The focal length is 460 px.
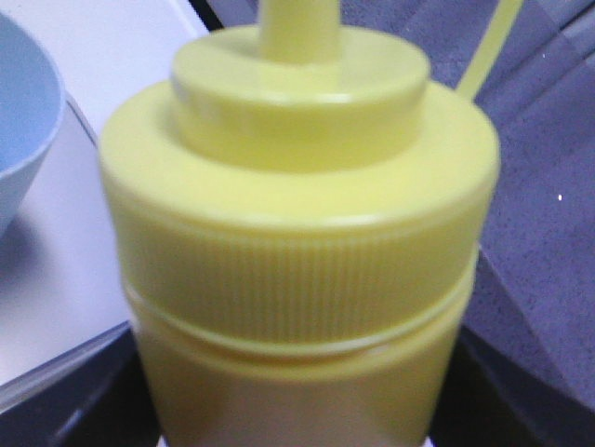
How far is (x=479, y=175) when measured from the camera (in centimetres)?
6.2

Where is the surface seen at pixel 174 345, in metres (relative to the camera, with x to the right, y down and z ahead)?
(-0.018, 0.019, 0.067)

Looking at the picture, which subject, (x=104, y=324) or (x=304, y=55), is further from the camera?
(x=104, y=324)

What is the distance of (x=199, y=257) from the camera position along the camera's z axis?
5.6cm

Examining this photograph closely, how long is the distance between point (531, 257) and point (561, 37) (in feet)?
1.857

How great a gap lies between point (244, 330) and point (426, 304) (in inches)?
1.05

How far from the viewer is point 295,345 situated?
6.1cm

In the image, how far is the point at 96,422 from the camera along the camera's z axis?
0.069 meters

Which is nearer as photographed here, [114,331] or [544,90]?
[114,331]

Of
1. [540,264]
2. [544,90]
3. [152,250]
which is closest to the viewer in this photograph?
[152,250]

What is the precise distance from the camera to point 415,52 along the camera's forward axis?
7.2 centimetres

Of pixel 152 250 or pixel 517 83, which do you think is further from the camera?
pixel 517 83

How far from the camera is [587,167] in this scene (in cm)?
48.1

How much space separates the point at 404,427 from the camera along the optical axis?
66 mm

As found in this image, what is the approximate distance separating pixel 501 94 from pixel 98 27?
0.353 m

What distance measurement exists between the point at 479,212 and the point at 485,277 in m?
0.236

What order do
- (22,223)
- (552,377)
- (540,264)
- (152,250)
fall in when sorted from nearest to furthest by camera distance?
(152,250), (22,223), (552,377), (540,264)

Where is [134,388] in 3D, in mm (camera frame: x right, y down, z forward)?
(-28, 30, 80)

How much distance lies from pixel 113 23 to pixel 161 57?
0.126 feet

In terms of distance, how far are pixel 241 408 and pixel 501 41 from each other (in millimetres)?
101

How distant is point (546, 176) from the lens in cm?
40.2

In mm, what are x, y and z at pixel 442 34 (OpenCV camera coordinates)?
(134, -162, 421)

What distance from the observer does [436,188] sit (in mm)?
59
